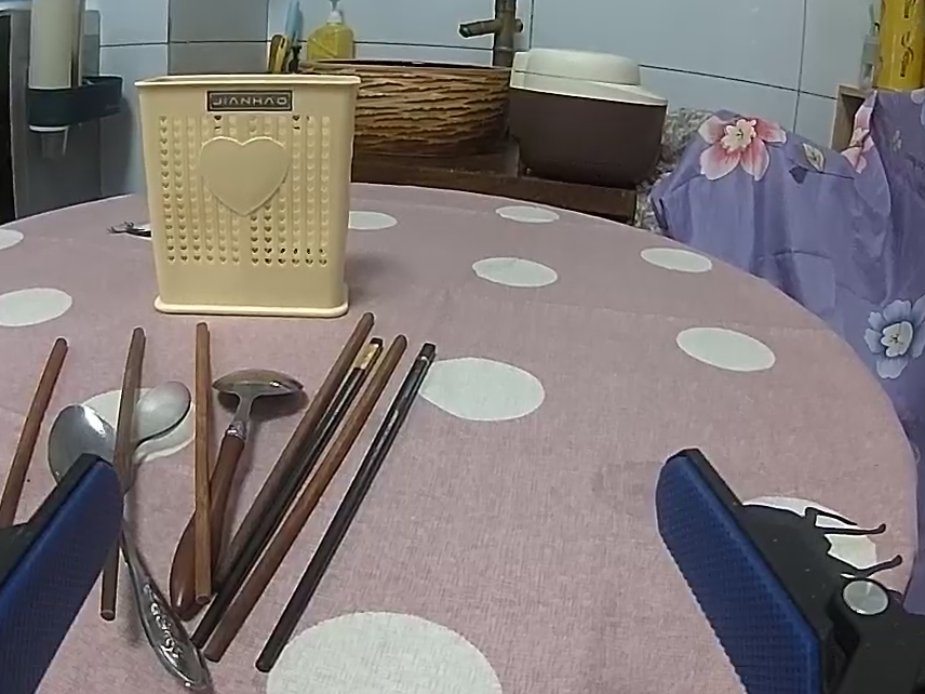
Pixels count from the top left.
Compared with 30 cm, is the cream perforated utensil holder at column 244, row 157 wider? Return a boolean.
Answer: False
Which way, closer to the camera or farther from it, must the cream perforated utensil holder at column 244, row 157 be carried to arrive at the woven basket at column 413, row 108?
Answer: farther
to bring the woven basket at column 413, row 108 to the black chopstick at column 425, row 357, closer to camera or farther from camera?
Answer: closer
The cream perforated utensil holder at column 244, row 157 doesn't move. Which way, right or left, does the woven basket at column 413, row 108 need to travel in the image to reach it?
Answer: left
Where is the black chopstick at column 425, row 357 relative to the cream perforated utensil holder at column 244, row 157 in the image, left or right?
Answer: right
